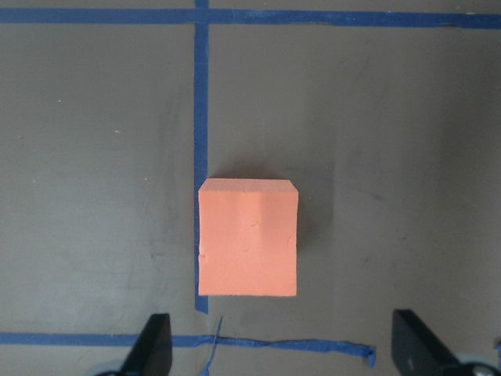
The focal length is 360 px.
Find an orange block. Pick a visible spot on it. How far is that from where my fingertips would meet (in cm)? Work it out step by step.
Where the fingertips would meet: at (279, 320), depth ≈ 16.0 cm
Orange block: at (247, 215), depth ≈ 20.8 cm
Ahead = object depth - fingertip depth = 20.8 - 16.0 = 4.8 cm
Right of the fingertips ≈ -1.4 cm
Down from the fingertips ≈ -4.3 cm
Total distance = √(ahead² + right² + down²) = √(4.8² + (-1.4)² + (-4.3)²) = 6.6 cm
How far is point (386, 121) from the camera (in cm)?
25.8
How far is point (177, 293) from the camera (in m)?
0.277
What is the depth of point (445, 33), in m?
0.250
